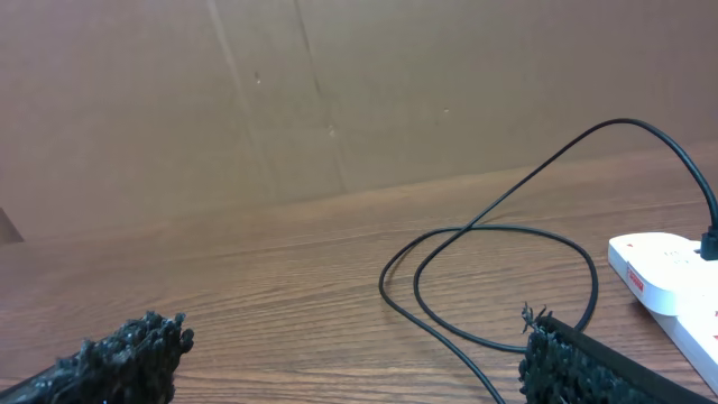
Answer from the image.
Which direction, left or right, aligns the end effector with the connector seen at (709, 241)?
Going by the photo, right.
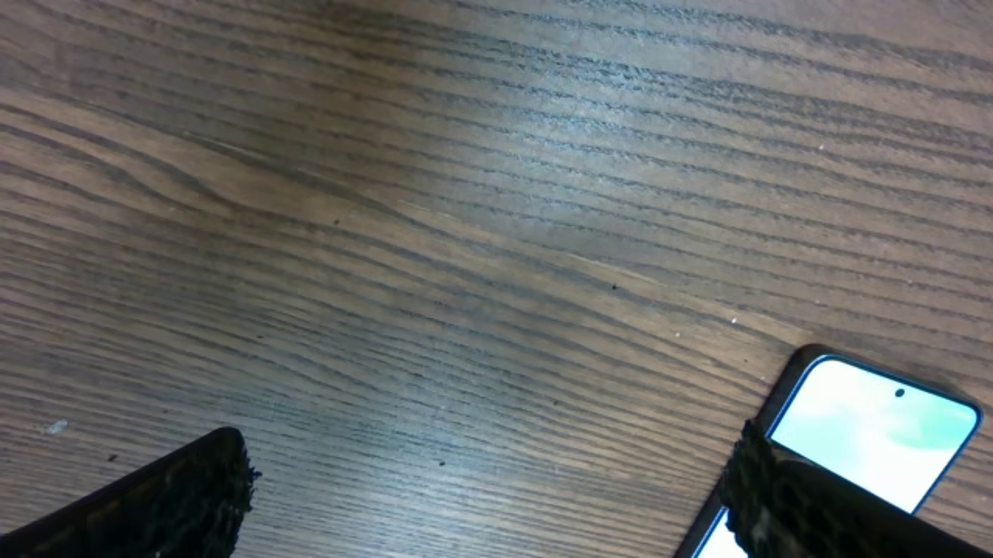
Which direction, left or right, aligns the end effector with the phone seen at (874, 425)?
Going by the photo, right.
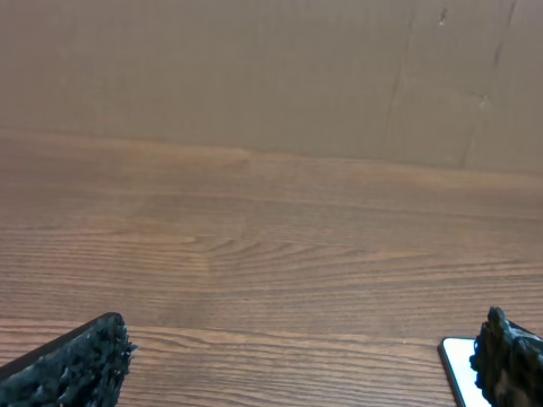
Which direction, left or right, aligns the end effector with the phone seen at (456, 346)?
Going by the photo, right.
